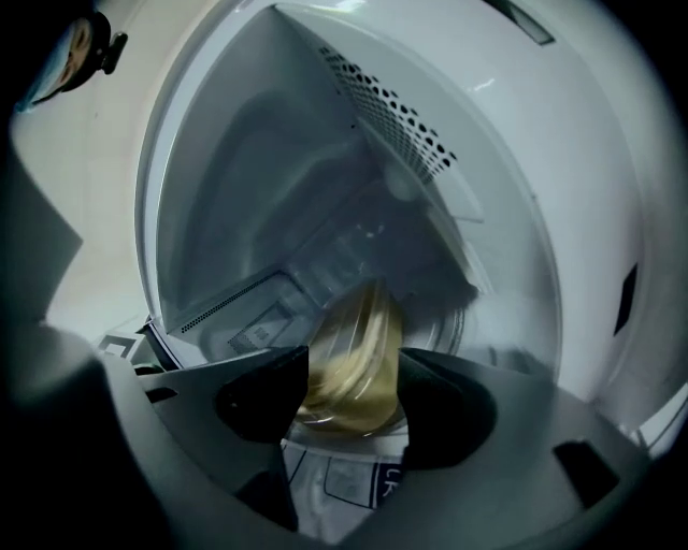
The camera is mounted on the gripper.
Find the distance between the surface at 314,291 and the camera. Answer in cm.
Close to 36.5cm.
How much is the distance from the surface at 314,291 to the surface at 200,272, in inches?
Approximately 9.6in.
